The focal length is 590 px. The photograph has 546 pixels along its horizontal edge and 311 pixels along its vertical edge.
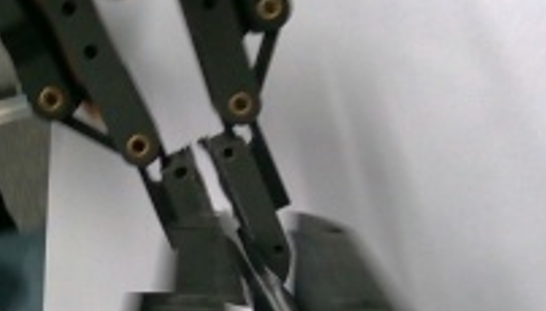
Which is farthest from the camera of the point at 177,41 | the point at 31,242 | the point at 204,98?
the point at 31,242

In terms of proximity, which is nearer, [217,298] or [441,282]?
[217,298]

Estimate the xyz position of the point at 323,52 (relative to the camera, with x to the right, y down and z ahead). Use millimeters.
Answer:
(24, -50, 305)

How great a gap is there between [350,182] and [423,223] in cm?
3.5

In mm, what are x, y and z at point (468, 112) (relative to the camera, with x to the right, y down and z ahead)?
(83, -18, 268)

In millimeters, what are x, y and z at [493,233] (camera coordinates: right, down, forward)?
(82, 30, 232)

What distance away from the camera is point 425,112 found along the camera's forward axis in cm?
27.2

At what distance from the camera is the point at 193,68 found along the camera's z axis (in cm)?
31.5

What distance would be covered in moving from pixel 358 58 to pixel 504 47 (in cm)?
6.4

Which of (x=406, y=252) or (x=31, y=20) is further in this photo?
(x=406, y=252)

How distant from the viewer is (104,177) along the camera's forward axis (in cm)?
28.4

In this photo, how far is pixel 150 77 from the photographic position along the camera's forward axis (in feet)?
1.045

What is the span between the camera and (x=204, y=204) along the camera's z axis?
14.4 centimetres

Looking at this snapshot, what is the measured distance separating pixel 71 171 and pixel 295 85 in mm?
120

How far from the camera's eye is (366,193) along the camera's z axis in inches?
9.94

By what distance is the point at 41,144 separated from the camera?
3.928 ft

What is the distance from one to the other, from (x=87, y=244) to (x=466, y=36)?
201 mm

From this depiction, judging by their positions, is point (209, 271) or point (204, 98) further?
point (204, 98)

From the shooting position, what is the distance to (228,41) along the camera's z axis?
0.142m

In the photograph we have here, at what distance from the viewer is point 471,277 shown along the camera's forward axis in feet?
0.732

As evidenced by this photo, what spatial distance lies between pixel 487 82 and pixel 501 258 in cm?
8.6

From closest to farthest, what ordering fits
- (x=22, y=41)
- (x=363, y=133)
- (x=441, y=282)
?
(x=22, y=41)
(x=441, y=282)
(x=363, y=133)

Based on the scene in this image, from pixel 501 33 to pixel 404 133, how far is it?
70 mm
